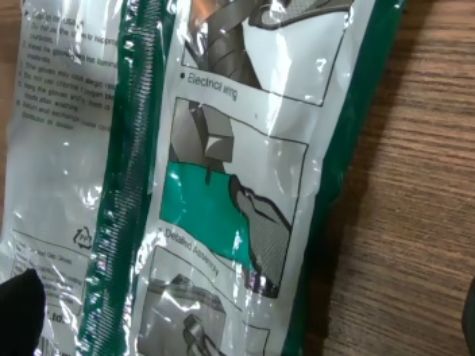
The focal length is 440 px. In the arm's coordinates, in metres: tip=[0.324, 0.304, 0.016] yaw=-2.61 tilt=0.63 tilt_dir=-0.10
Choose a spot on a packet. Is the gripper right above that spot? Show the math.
Packet: at (219, 126)
Where the gripper would land: (275, 281)
Offset right in the image ≈ -0.020 m
Offset up in the image ≈ 0.036 m
Image right, in the arm's axes = (cos(yaw), sin(yaw)) = (cos(-2.61), sin(-2.61)) = (-0.862, -0.507)
Image up, in the arm's axes = (-sin(yaw), cos(yaw)) = (0.507, -0.862)
Move = offset right * image right + offset up * image up = -0.020 * (-0.862, -0.507) + 0.036 * (0.507, -0.862) = (0.035, -0.021) m
Target = tip + move = (0.324, 0.304) + (0.035, -0.021) = (0.359, 0.283) m
Length of the move = sqrt(0.035^2 + (-0.021)^2) = 0.041 m
Lined up (within 0.02 m)? 0.041 >= 0.02, so no
